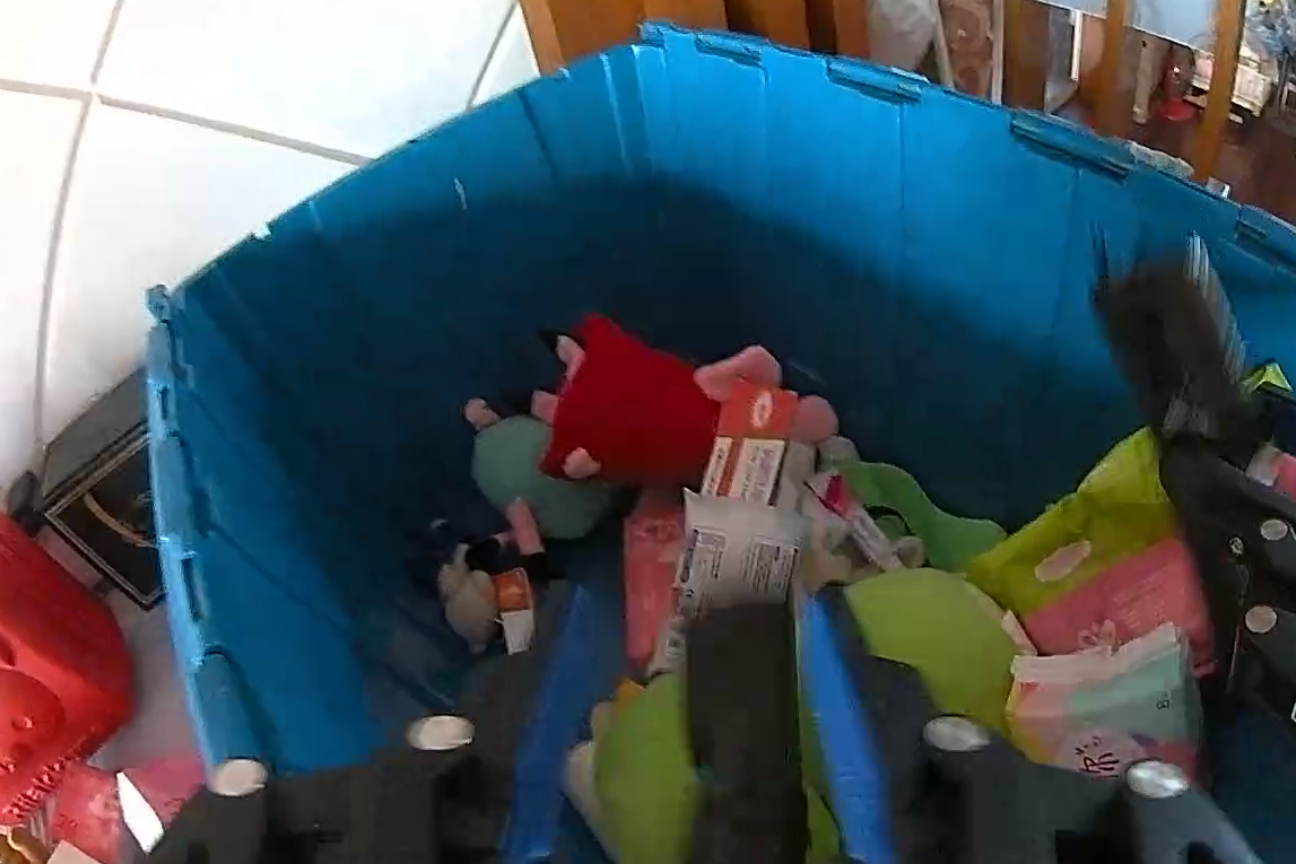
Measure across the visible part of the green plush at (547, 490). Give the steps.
Real size: about 11.1 cm
Edges: (479, 427), (590, 529)
Size in pixels = sqrt((590 - 479)^2 + (529 - 427)^2) = 151 px
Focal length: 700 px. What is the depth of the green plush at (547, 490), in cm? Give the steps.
Distance from the camera = focal length * real size / size in pixels = 700 * 11.1 / 151 = 51.5 cm
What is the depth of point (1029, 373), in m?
0.342
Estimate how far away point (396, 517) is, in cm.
49.3
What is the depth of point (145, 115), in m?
0.440
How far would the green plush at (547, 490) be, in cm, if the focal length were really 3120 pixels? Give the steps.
Distance from the camera = focal length * real size / size in pixels = 3120 * 11.1 / 151 = 229.4 cm
